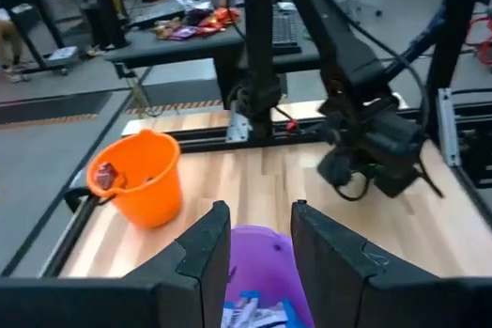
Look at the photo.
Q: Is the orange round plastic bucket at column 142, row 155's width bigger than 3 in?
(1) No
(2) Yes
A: 2
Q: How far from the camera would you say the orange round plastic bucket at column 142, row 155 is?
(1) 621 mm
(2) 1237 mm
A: 1
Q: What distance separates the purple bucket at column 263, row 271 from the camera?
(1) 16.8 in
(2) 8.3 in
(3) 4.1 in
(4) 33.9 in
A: 1
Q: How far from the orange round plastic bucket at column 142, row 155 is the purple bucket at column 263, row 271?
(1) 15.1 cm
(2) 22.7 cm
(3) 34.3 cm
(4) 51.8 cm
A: 3
